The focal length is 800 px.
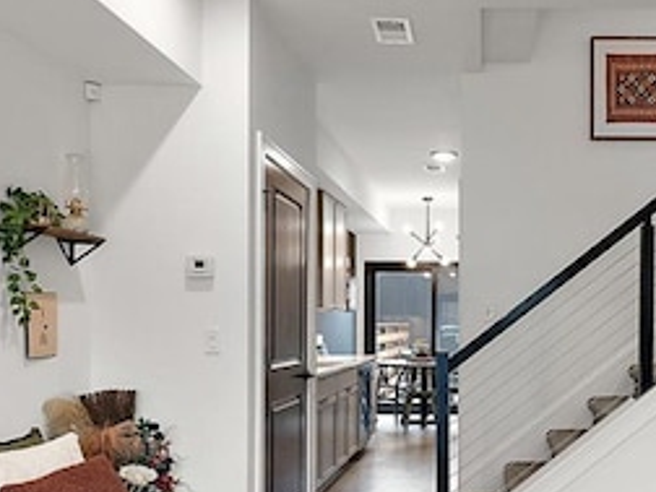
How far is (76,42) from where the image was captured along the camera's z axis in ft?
11.1

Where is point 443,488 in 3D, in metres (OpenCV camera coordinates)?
(0.51, 1.06, 3.40)

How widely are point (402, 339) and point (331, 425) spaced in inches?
173

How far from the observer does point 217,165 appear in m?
3.77

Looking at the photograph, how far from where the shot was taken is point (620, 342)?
14.9 ft

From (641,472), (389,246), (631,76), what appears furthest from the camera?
(389,246)

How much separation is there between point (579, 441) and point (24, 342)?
7.67 feet

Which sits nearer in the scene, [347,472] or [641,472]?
[641,472]

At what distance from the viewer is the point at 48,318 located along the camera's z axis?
137 inches

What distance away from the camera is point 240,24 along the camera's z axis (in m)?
3.80

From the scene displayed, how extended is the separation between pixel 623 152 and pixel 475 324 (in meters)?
1.39

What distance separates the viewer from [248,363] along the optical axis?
3.67 meters

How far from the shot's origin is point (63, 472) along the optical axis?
2.55m

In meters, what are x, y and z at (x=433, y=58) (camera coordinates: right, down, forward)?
(0.63, -1.06, 4.66)

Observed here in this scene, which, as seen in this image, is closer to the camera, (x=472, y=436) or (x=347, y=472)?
(x=472, y=436)

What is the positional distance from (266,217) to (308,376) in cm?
128

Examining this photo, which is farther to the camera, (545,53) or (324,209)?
(324,209)

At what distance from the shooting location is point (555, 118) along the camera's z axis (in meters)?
4.82

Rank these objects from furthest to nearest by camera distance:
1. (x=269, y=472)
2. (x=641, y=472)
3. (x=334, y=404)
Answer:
(x=334, y=404), (x=269, y=472), (x=641, y=472)

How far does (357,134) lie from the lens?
6.62 meters

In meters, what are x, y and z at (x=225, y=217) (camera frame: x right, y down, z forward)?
(-0.42, -0.11, 3.73)

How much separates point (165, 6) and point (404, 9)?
3.69 feet

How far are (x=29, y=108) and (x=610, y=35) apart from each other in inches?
127
